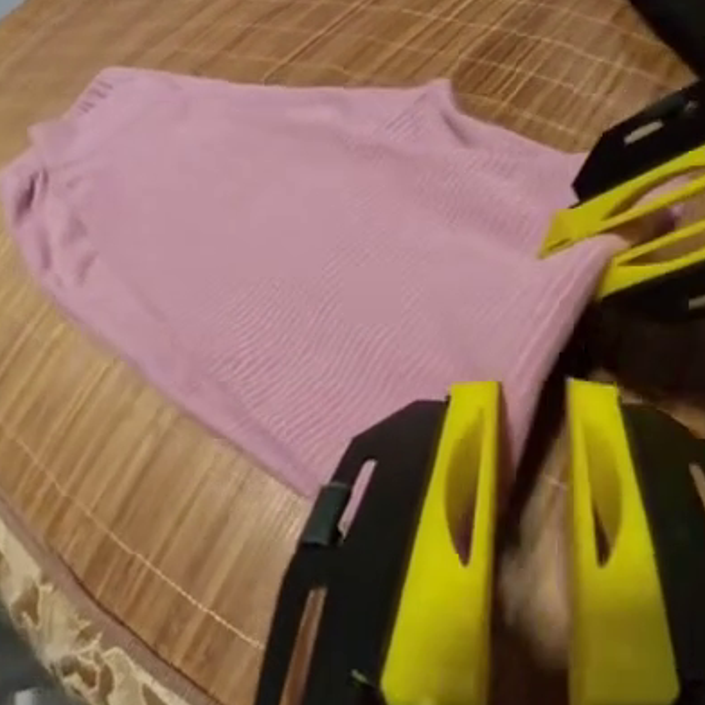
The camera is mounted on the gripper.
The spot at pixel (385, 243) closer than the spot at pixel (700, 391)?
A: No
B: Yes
A
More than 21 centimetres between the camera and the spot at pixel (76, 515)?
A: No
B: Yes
B
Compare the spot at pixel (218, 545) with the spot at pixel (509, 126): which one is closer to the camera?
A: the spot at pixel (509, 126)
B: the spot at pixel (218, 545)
B
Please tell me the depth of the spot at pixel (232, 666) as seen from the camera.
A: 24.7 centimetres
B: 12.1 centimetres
A
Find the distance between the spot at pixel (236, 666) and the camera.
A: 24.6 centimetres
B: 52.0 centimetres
A
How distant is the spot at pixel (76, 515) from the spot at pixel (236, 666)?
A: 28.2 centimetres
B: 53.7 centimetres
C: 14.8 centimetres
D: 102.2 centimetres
C
